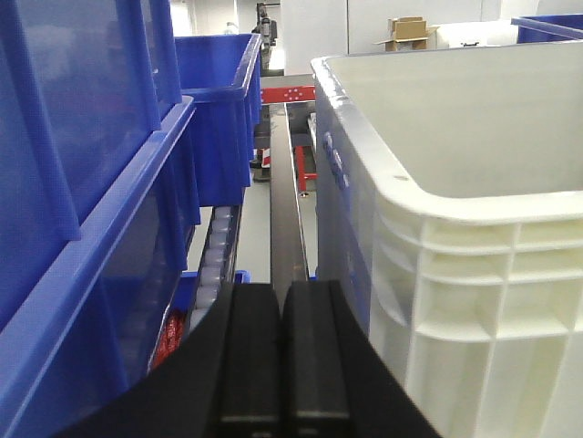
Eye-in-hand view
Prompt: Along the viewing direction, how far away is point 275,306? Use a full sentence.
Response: Relative to the camera, point 275,306 sits at a depth of 106 millimetres.

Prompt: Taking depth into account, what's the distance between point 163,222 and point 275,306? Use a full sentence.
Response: Measured in 3D, the distance from point 163,222 to point 275,306 is 346 millimetres.

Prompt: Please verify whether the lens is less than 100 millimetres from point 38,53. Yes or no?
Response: No

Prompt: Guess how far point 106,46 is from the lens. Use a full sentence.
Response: Measured from the camera, point 106,46 is 293 millimetres away.

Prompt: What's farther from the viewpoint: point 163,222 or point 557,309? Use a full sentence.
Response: Out of point 163,222 and point 557,309, the one further from the camera is point 163,222.

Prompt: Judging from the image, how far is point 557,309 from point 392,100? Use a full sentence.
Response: The distance of point 557,309 from point 392,100 is about 273 millimetres.

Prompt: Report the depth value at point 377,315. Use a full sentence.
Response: The depth of point 377,315 is 191 millimetres.

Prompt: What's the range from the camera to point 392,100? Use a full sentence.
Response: Relative to the camera, point 392,100 sits at a depth of 402 millimetres.

